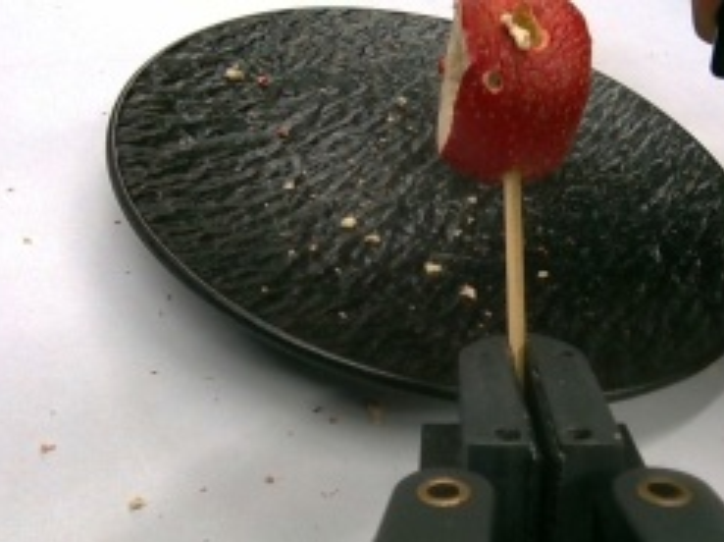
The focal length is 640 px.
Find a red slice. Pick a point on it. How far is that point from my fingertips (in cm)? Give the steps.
Where the fingertips would meet: pixel (509, 390), depth ≈ 11.2 cm
Red slice: pixel (516, 66), depth ≈ 9.0 cm
Ahead = object depth - fingertip depth = 9.0 - 11.2 = -2.2 cm
Right of the fingertips ≈ -0.1 cm
Down from the fingertips ≈ -4.7 cm
Total distance = √(ahead² + right² + down²) = √((-2.2)² + (-0.1)² + (-4.7)²) = 5.2 cm
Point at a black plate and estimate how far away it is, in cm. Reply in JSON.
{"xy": [257, 157], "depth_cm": 19.9}
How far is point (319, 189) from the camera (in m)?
0.199
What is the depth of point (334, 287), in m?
0.166
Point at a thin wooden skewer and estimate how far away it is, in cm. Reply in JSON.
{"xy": [513, 184], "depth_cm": 10.2}
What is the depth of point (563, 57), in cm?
9.1
